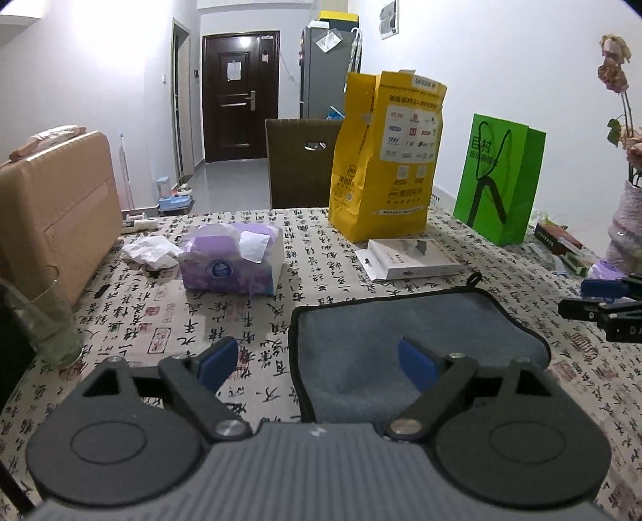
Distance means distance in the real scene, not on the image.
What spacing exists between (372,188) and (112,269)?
0.469 meters

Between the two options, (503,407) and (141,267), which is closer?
(503,407)

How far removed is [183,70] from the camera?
2.960 m

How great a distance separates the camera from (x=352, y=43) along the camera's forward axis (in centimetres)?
232.8

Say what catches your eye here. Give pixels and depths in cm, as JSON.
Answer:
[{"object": "counter", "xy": [241, 321], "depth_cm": 35.3}, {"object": "folded towel", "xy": [354, 354], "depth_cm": 29.3}]

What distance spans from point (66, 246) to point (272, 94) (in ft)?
14.196

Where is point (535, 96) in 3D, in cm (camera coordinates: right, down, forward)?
(75.4, -59.8, 71.5)

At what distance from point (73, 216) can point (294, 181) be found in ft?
2.951

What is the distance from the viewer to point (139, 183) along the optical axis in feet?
7.516

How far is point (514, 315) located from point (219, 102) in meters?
4.582

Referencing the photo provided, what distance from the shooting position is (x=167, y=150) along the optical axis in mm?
2715

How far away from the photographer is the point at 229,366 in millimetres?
130

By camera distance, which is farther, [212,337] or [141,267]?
[141,267]

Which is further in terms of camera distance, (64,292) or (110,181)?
(110,181)

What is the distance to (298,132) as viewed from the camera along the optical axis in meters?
1.082

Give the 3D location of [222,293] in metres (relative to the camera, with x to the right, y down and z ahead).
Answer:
(-0.133, 0.035, 0.397)

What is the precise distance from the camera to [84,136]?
344 mm

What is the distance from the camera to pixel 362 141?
471 millimetres
